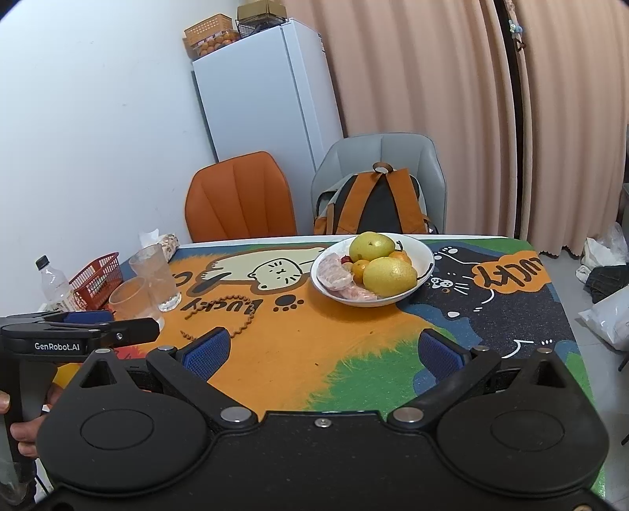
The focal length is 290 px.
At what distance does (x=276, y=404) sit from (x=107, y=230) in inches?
35.00

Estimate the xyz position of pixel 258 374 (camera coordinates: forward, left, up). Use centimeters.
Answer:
(37.2, 8.7, -15.8)

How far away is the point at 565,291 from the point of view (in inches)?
48.13

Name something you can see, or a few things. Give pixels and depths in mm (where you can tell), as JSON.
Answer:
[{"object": "red basket", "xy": [96, 279], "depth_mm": 626}, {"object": "white bowl", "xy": [427, 256], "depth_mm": 471}, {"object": "water bottle", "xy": [55, 285]}]

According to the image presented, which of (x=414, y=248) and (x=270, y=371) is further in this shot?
(x=414, y=248)

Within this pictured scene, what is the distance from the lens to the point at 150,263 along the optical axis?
1.624 feet

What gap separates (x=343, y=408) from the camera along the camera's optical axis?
30.6 cm

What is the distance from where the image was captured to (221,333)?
4.76 inches

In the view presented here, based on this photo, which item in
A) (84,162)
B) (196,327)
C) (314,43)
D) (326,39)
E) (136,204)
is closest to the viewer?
(196,327)

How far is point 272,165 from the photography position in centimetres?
119.3

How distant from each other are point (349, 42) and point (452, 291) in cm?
147.7

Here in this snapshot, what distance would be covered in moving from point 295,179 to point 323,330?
0.98 metres

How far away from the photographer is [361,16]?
1.16 metres

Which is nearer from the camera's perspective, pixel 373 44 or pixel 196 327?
pixel 196 327

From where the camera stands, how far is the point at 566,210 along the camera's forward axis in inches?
51.12

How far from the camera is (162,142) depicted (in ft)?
3.37

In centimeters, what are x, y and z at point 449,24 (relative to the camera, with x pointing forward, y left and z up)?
(102.8, -65.0, 119.9)

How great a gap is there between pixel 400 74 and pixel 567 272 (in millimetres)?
1521
